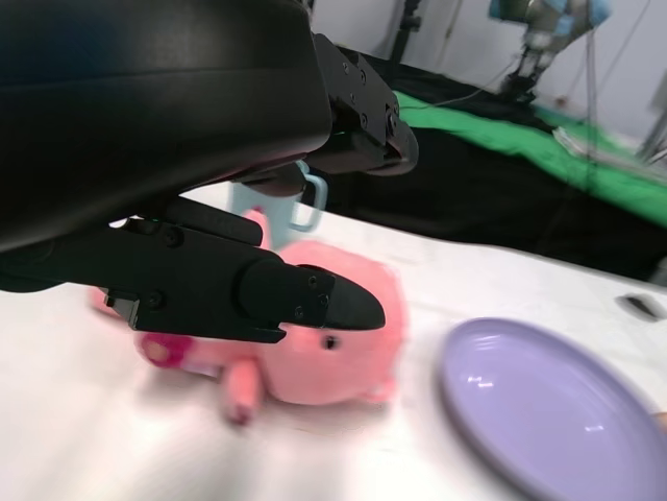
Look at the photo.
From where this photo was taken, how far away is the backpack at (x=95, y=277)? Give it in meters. The camera can't see the backpack from here.
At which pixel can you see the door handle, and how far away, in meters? I can't tell, because I don't see any door handle.
